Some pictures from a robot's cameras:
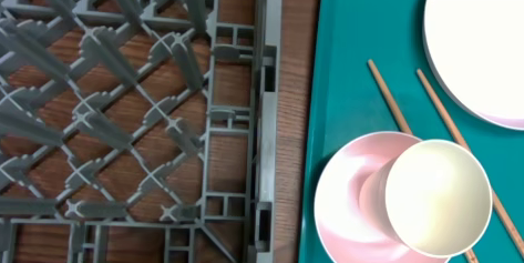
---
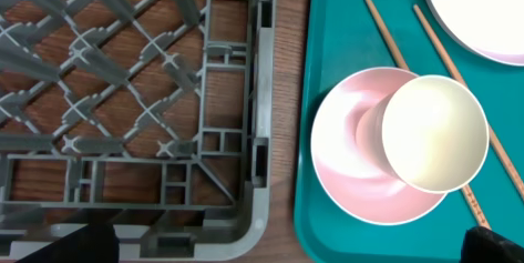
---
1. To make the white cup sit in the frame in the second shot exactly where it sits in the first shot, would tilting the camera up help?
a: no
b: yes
b: yes
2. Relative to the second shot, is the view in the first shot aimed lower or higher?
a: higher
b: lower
a: higher
